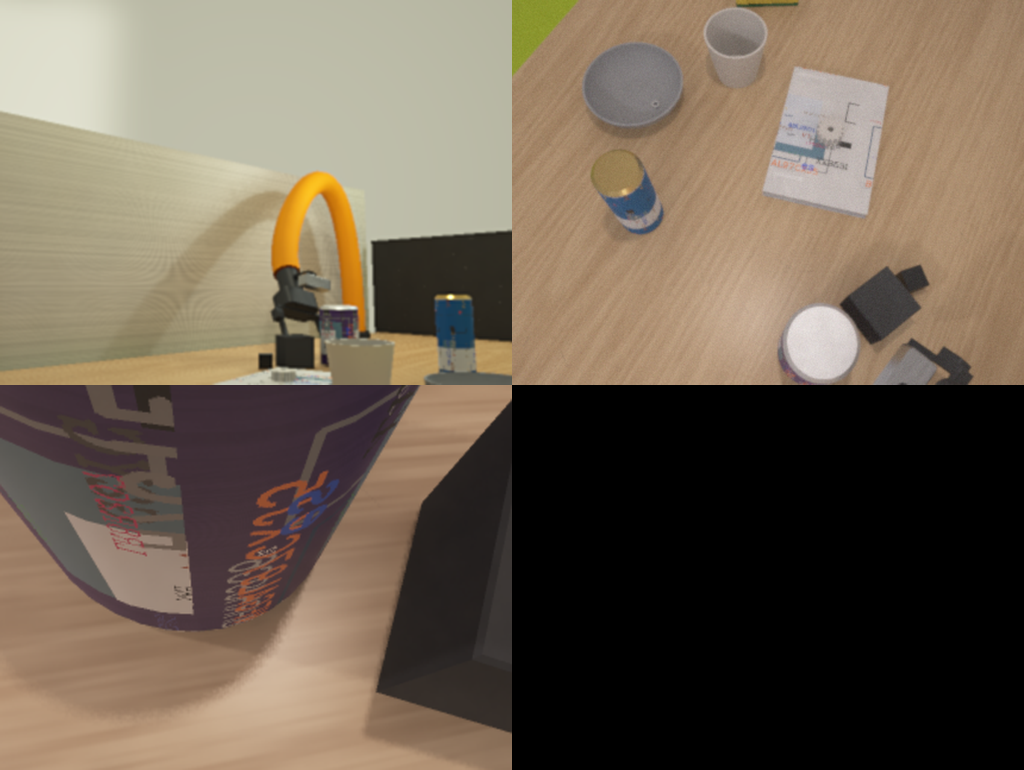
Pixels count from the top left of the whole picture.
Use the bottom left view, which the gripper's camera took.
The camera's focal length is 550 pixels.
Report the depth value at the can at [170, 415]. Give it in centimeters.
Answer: Estimated at 5.1 cm.
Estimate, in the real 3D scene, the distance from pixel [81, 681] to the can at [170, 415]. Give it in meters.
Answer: Close to 0.100 m.
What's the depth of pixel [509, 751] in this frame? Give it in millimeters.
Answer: It's roughly 139 mm from the lens.
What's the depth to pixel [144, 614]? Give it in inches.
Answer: It's 4.9 in away.
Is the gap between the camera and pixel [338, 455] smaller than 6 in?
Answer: yes
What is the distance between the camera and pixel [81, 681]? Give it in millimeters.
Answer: It's roughly 136 mm from the lens.
